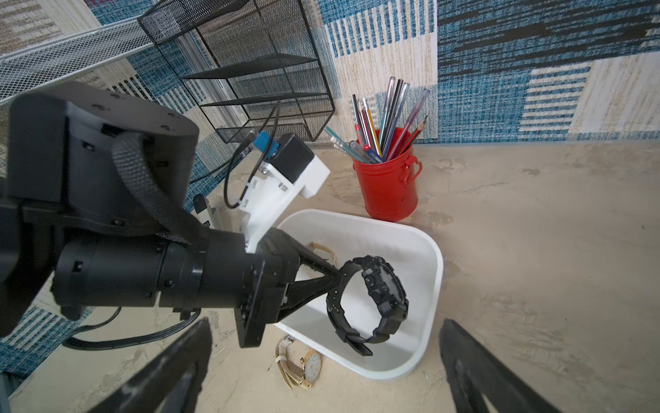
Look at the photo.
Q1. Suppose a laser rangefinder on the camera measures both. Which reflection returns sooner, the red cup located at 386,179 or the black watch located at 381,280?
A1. the black watch

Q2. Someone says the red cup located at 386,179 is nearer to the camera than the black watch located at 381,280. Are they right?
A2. no

